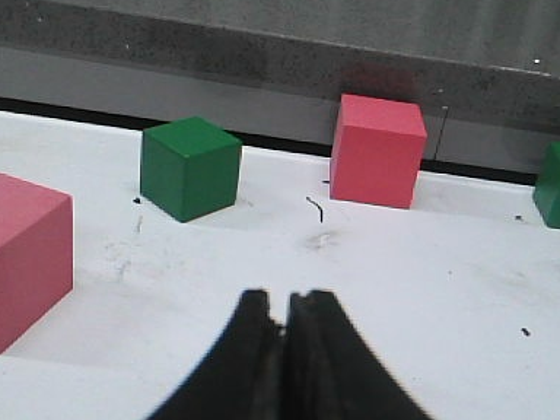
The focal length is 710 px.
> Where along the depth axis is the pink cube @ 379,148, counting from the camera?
49.9 cm.
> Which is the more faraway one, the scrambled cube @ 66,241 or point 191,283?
There isn't a scrambled cube in this view.
